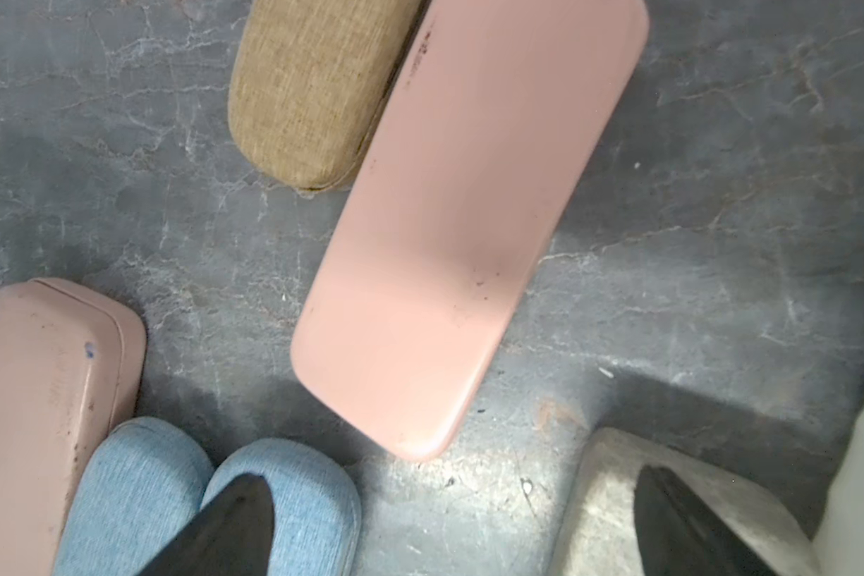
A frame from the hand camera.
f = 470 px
Looking through the wrist camera, do I go up or down to face the smooth pink case at column 472, row 185 head-on?
a) up b) down
=> a) up
how much do we shift the wrist sideways to center the fingers on the smooth pink case at column 472, row 185
=> 0.005 m to the right.
What's the camera depth reading for the smooth pink case at column 472, row 185?
a) 0.105 m b) 0.153 m
=> b) 0.153 m
